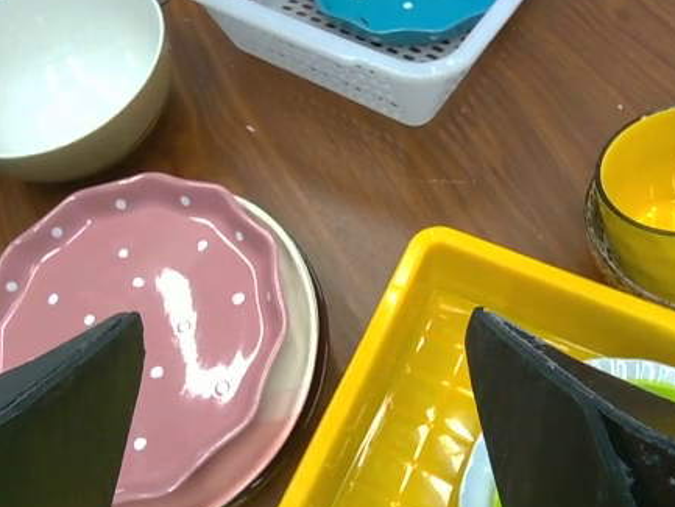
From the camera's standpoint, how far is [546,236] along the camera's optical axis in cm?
42.3

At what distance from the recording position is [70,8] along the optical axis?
0.481 metres

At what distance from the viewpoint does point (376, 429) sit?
373 mm

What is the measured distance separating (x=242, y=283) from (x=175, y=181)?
7.9cm

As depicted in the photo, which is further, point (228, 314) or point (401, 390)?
point (401, 390)

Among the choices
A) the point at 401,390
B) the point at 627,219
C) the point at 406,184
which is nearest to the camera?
the point at 627,219

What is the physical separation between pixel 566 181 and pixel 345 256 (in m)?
0.165

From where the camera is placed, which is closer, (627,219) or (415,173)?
(627,219)

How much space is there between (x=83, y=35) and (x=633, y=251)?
0.435m

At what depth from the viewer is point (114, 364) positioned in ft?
0.407

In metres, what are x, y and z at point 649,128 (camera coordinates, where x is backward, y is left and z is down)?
(-0.345, -0.172, -0.069)

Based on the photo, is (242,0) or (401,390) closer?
(401,390)

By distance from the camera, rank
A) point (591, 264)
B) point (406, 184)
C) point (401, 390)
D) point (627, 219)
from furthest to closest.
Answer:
point (406, 184) > point (591, 264) > point (401, 390) > point (627, 219)

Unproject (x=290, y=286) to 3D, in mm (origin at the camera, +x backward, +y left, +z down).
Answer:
(-335, 26, 18)

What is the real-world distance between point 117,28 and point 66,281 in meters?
0.228

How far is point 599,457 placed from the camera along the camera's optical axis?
0.272ft

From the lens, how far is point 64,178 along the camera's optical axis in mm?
432

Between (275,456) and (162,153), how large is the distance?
0.930 feet

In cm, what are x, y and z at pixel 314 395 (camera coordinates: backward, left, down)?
(-34.2, 1.3, 7.9)

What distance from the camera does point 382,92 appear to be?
435 mm

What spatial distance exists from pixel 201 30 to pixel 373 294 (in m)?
0.303

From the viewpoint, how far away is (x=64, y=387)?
0.326 ft

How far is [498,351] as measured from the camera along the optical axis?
4.98 inches
